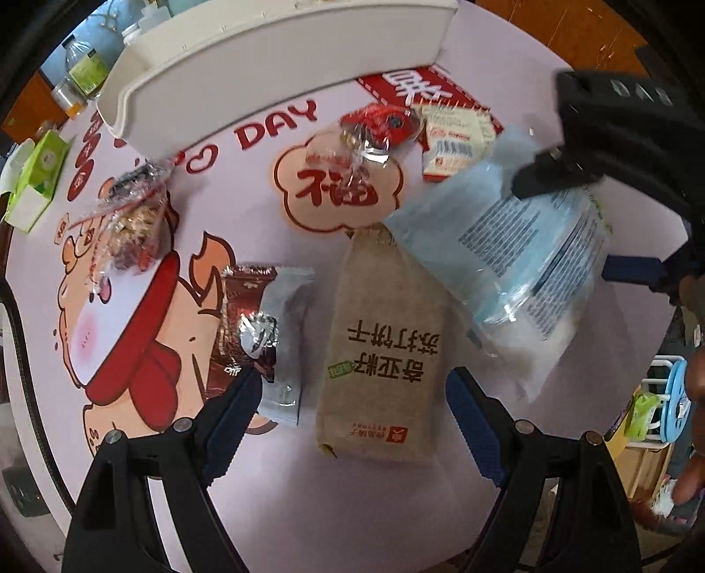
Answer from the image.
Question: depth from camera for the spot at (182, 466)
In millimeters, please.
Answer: 49

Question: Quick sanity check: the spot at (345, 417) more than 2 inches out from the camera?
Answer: yes

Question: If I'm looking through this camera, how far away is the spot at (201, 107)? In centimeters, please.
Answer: 14.1

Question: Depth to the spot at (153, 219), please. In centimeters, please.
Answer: 12.6

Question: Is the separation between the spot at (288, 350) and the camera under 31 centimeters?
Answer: yes

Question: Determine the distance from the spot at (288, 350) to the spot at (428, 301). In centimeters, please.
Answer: 7.2

